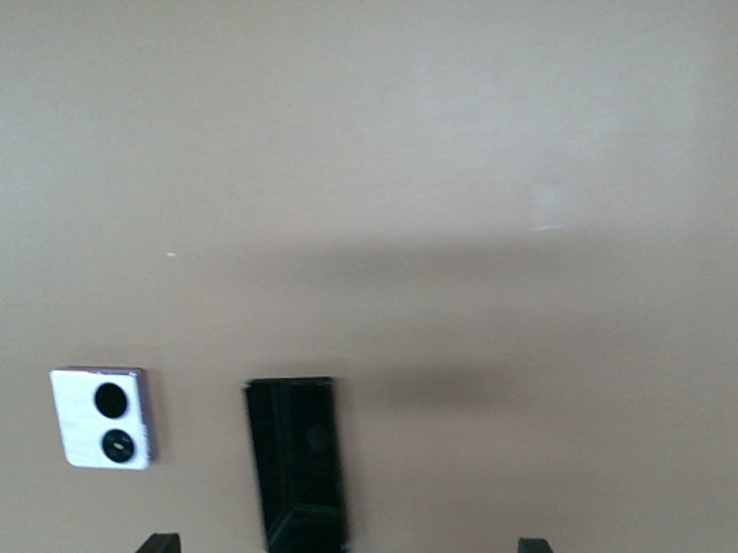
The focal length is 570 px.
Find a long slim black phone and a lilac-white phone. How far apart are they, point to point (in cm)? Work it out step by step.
Long slim black phone: pixel (297, 465), depth ≈ 45.6 cm
Lilac-white phone: pixel (103, 416), depth ≈ 46.5 cm
Offset across the image ≈ 16.5 cm
Depth offset = 46.5 - 45.6 = 0.9 cm
Distance = √(offset across the image² + depth offset²) = √(16.5² + 0.9²) = 16.5 cm
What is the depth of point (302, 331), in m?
0.44
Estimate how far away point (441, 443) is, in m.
0.45
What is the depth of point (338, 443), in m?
0.45
